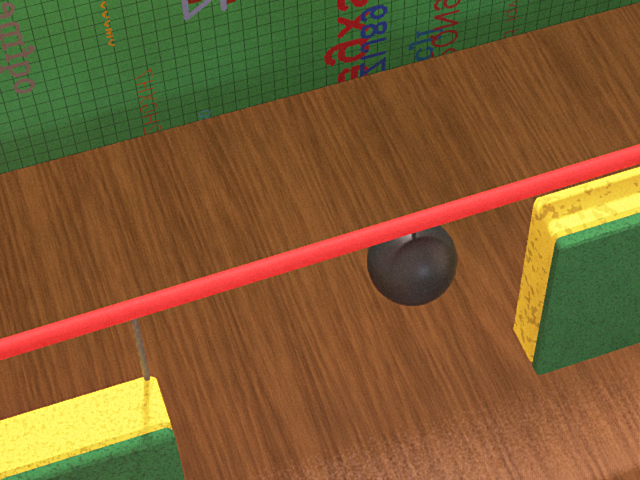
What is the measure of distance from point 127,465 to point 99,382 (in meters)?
0.17

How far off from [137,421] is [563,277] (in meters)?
0.17

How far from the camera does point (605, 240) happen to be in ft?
1.80

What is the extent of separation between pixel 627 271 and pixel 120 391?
20.6cm

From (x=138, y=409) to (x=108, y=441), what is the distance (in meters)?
0.02

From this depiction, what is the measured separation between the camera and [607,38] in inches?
33.42

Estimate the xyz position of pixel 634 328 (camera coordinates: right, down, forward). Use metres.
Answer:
(0.135, 0.038, 0.616)

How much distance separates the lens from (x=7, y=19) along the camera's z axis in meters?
0.78

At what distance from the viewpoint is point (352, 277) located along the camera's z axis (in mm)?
751

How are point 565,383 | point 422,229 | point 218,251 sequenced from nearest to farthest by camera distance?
point 422,229 → point 565,383 → point 218,251

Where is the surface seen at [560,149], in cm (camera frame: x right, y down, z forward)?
(13.4, -5.0, 80.0)

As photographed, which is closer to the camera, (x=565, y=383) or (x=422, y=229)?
(x=422, y=229)

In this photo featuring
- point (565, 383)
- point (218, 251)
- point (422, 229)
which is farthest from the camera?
point (218, 251)

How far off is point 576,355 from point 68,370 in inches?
10.20

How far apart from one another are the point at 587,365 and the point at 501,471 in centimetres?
7.5

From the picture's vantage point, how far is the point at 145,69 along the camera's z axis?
842 millimetres

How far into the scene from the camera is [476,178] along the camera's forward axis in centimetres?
78.9

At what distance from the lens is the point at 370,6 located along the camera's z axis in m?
0.86

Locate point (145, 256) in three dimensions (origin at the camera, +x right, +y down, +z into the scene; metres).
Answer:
(-0.093, 0.009, 0.762)

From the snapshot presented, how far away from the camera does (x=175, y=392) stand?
713 millimetres

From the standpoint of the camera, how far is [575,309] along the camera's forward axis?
58.4 cm

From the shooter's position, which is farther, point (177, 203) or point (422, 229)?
point (177, 203)
